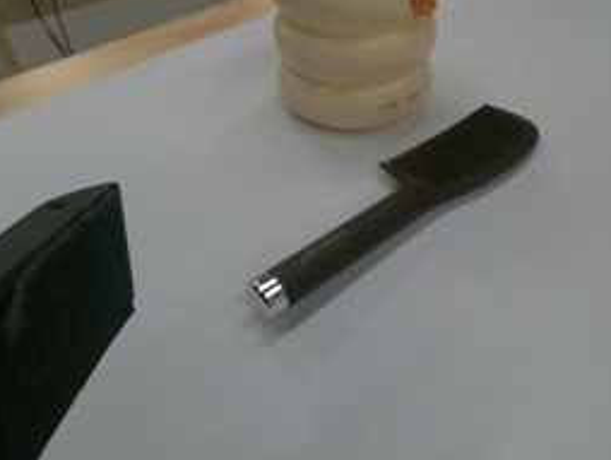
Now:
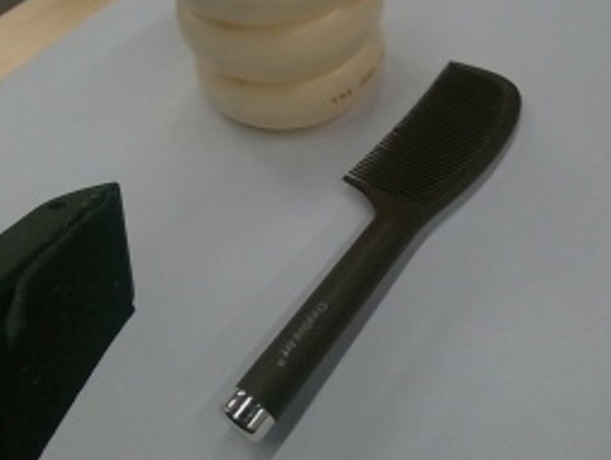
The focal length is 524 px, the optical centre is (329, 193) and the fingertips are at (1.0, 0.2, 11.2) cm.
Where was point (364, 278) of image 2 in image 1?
[381, 223]
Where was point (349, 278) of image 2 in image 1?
[369, 220]
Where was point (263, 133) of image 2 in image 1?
[324, 130]
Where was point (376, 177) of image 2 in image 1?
[405, 164]
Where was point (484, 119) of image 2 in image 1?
[505, 141]
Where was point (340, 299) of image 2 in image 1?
[360, 233]
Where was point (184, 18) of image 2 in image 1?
[278, 30]
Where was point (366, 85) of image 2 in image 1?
[411, 103]
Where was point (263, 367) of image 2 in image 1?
[289, 262]
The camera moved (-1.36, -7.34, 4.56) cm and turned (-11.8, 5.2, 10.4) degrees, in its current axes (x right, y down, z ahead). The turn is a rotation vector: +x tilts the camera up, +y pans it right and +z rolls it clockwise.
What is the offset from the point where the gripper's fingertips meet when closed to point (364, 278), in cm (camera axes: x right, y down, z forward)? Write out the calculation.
In image 1: (381, 223)
Lens distortion: small
Corrected for the turn = (381, 223) rotated by (11.8, -5.2, -10.4) degrees = (328, 109)
Parallax in y = 109 - 278 = -169 px
Pixels from centre = 109 - 193 = -84 px
Depth = (focal length * move down - pixels from centre * move ahead) / parallax = (524 * (-7.34) - (-84) * 4.56) / (-169) = (-3846.16 - (-383.04)) / (-169) = -3463.12 / (-169) = 20.5 cm
Right of the camera = (x - centre x) * depth / focal length = (364 - 329) * 20.5 / 524 = 1.4 cm
Down from the camera = (y - centre y) * depth / focal length = (278 - 193) * 20.5 / 524 = 3.3 cm
Offset = (right, down, depth) - fingertips = (1.4, 3.3, 20.5) - (1.0, 0.2, 11.2) = (0.4, 3.1, 9.3) cm
Between the fingers? no
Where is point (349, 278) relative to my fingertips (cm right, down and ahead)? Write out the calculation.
In image 1: (369, 220)
Lens distortion: small
Corrected for the turn = (369, 220) rotated by (11.8, -5.2, -10.4) degrees = (316, 109)
Parallax in y = 109 - 278 = -169 px
Pixels from centre = 109 - 193 = -84 px
Depth = (focal length * move down - pixels from centre * move ahead) / parallax = (524 * (-7.34) - (-84) * 4.56) / (-169) = (-3846.16 - (-383.04)) / (-169) = -3463.12 / (-169) = 20.5 cm
Right of the camera = (x - centre x) * depth / focal length = (349 - 329) * 20.5 / 524 = 0.8 cm
Down from the camera = (y - centre y) * depth / focal length = (278 - 193) * 20.5 / 524 = 3.3 cm
Offset = (right, down, depth) - fingertips = (0.8, 3.3, 20.5) - (1.0, 0.2, 11.2) = (-0.2, 3.1, 9.3) cm
Between the fingers? no
